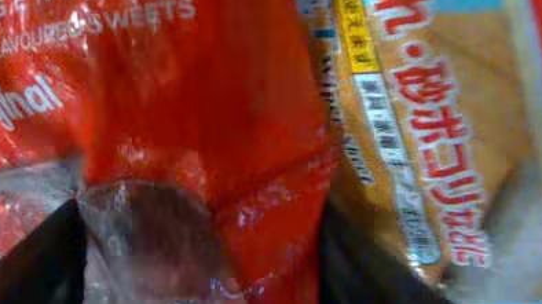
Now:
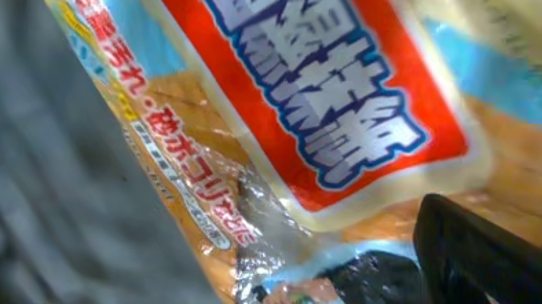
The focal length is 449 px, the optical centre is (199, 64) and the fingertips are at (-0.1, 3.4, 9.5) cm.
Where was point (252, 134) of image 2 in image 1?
out of view
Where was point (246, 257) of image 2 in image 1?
[454, 280]
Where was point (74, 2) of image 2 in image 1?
out of view
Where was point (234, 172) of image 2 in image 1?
[501, 173]
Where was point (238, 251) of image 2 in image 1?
[447, 269]
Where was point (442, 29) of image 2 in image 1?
out of view
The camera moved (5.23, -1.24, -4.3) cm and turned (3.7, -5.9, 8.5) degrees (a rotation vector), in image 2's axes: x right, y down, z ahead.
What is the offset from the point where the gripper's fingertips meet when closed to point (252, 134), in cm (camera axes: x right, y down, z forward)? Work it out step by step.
Match in image 1: out of view, so can't triangulate
Depth: about 10.7 cm
Right of the camera = (x - centre x) * depth / focal length = (252 - 199) * 10.7 / 449 = 1.3 cm
Down from the camera = (y - centre y) * depth / focal length = (134 - 64) * 10.7 / 449 = 1.7 cm
Offset = (right, down, depth) - fingertips = (1.3, 1.7, 10.7) - (-0.1, 3.4, 9.5) = (1.4, -1.7, 1.2) cm
Would the fingertips close on that exact spot? no
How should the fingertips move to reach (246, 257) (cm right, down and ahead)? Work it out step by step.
Match in image 1: (454, 280)
Lens distortion: small
Without the rotation = (454, 280) rotated by (-3.7, 5.9, -8.5) degrees = (565, 286)
Shift in x = 565 - 246 = 319 px
Pixels from centre = 565 - 199 = 366 px
Depth = (focal length * move right - pixels from centre * move ahead) / shift = (449 * 5.23 - 366 * (-4.3)) / 319 = (2348.27 - (-1573.8)) / 319 = 3922.07 / 319 = 12.3 cm
Right of the camera = (x - centre x) * depth / focal length = (246 - 199) * 12.3 / 449 = 1.3 cm
Down from the camera = (y - centre y) * depth / focal length = (257 - 64) * 12.3 / 449 = 5.3 cm
Offset = (right, down, depth) - fingertips = (1.3, 5.3, 12.3) - (-0.1, 3.4, 9.5) = (1.4, 1.9, 2.8) cm
Would the fingertips close on that exact spot? no
